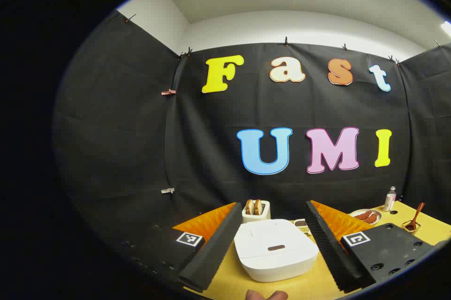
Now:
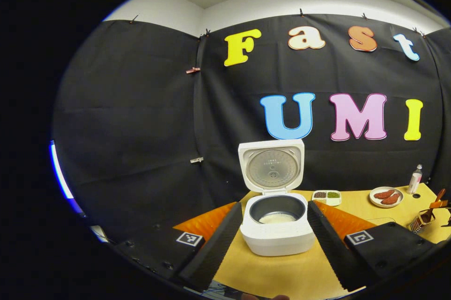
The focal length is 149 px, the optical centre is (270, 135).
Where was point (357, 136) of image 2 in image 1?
[331, 168]
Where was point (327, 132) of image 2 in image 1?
[302, 166]
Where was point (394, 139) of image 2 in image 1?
[366, 168]
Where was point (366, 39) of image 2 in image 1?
[343, 73]
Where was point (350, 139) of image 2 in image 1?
[325, 171]
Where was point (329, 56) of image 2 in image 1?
[308, 90]
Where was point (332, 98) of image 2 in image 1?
[308, 133]
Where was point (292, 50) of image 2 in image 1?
[273, 82]
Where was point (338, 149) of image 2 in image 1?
[312, 181]
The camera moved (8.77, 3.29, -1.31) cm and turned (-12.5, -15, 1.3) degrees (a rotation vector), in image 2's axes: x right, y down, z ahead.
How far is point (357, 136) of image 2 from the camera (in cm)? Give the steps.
Match in image 1: (331, 168)
Lens distortion: too large to triangulate
Estimated depth ≈ 75.1 cm
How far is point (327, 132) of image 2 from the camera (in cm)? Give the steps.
Match in image 1: (302, 166)
Lens distortion: too large to triangulate
Estimated depth ≈ 80.6 cm
